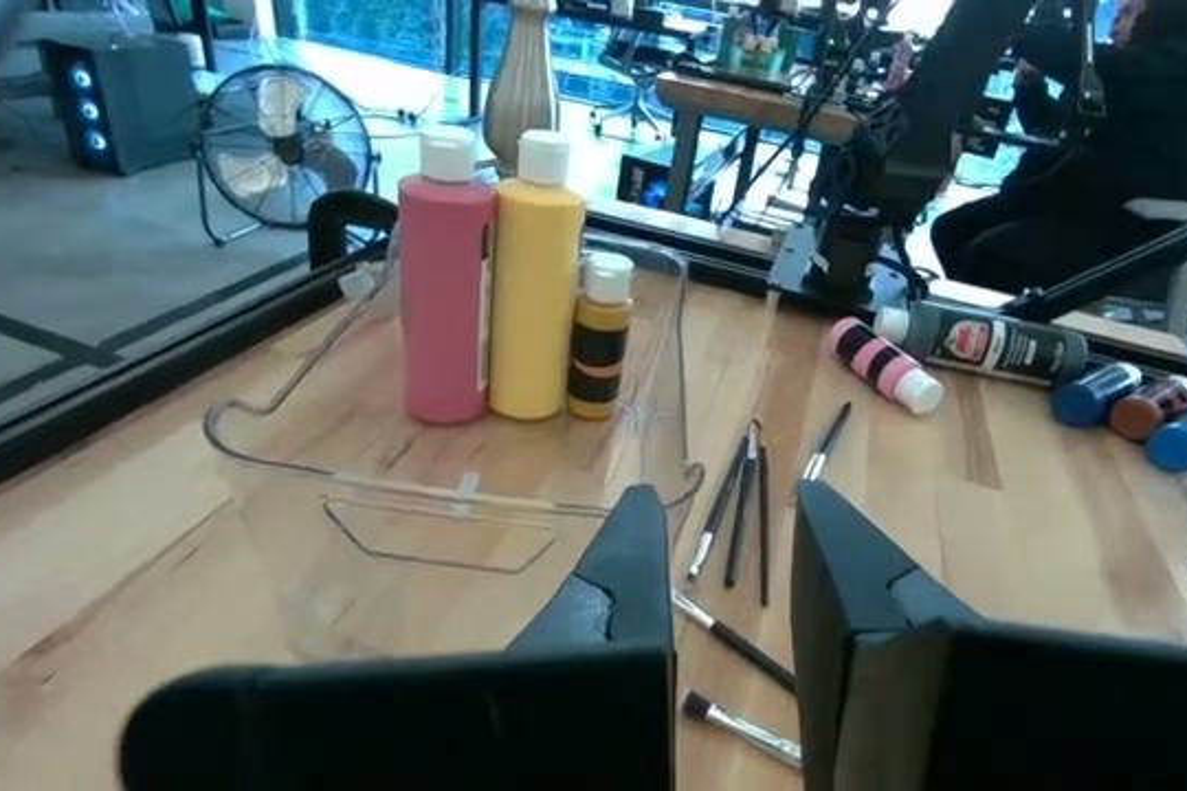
Does the floor fan near (284, 152) surpass 0.2 m in width?
Answer: yep
Check the length of the ochre paint bottle near (607, 271). Reply in plain English.
Answer: Roughly 0.1 m.
is the ochre paint bottle near (607, 271) over 0.052 m wide
Answer: nope
